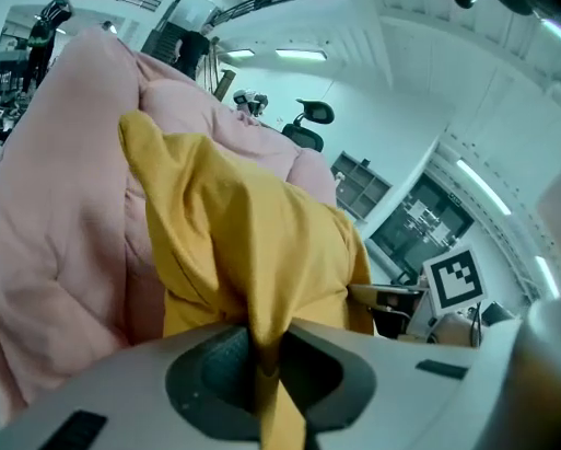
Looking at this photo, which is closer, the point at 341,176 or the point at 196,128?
the point at 196,128

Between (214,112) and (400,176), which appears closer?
(214,112)

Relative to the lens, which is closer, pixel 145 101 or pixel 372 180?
pixel 145 101

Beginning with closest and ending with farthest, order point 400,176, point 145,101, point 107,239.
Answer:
point 107,239 → point 145,101 → point 400,176

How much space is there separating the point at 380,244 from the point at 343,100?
3.602 metres

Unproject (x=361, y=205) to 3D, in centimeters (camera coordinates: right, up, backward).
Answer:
(110.6, 27.5, -217.8)

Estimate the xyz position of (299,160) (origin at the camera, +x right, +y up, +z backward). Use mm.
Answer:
(53, 177, -441)

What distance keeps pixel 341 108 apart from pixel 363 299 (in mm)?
3035

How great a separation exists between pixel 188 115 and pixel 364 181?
2386 millimetres

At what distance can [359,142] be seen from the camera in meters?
2.233

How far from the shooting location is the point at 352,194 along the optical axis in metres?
2.239

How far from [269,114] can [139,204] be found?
3.655m

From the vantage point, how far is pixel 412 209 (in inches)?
150.34

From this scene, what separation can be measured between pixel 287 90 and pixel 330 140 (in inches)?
62.27

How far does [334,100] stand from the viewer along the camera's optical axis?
2408 mm

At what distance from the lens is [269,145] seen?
33.4 centimetres

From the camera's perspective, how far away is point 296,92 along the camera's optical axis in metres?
2.772

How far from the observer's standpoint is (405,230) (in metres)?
3.916

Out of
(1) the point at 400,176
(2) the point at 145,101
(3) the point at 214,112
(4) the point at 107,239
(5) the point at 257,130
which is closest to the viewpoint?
(4) the point at 107,239

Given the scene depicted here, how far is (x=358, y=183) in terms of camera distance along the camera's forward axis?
219.9 cm

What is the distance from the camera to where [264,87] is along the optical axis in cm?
315.4

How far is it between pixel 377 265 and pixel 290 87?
172.03 inches

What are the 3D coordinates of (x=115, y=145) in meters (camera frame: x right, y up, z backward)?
(-0.184, 0.097, -0.125)
